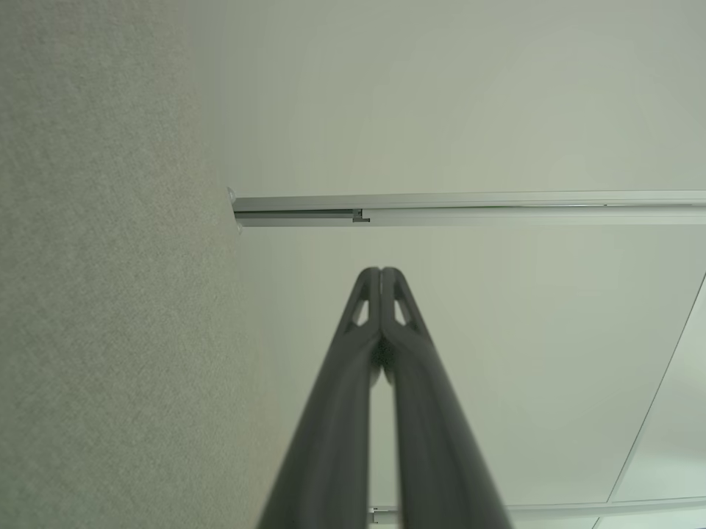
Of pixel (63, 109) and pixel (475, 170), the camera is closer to pixel (63, 109).
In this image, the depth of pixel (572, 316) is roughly 79.3 cm.
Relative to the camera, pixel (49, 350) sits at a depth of 18.1 cm.
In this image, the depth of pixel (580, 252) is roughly 71.5 cm.
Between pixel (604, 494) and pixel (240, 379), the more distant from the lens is pixel (604, 494).
